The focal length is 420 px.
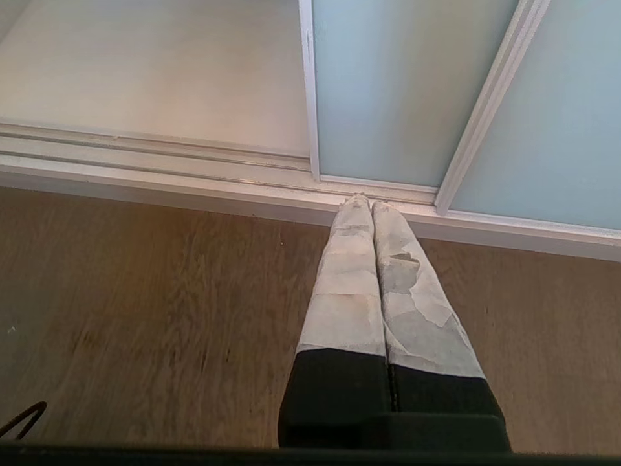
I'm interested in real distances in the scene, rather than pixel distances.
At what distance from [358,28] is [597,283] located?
25.59 inches

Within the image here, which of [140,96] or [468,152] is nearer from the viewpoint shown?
[468,152]

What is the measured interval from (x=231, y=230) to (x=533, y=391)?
60.2cm

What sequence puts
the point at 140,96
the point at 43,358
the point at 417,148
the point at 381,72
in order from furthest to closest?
the point at 140,96 → the point at 43,358 → the point at 417,148 → the point at 381,72

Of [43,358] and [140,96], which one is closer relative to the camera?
[43,358]

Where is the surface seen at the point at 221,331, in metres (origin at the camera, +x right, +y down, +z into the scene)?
(-0.152, 0.169, 0.718)

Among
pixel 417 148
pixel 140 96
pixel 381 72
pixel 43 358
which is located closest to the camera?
pixel 381 72

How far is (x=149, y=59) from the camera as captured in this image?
2.929 feet

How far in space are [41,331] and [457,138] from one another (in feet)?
2.47

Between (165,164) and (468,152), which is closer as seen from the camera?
(468,152)

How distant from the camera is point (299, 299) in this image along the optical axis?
0.74m

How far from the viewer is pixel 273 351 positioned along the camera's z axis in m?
0.70

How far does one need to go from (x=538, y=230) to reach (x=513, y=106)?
0.31 m

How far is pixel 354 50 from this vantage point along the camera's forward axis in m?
0.49

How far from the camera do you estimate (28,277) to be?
2.525ft

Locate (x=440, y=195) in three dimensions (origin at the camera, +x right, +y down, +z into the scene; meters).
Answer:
(0.218, -0.062, 0.685)

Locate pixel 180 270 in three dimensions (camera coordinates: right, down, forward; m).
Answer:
(-0.237, 0.069, 0.769)

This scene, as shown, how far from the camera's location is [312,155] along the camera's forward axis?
0.69 meters

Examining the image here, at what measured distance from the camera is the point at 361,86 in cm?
54.1

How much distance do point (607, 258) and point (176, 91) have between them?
90.5cm

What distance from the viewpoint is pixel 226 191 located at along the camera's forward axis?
2.497 ft

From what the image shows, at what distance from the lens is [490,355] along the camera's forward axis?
2.268ft

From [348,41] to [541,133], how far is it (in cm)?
26.8
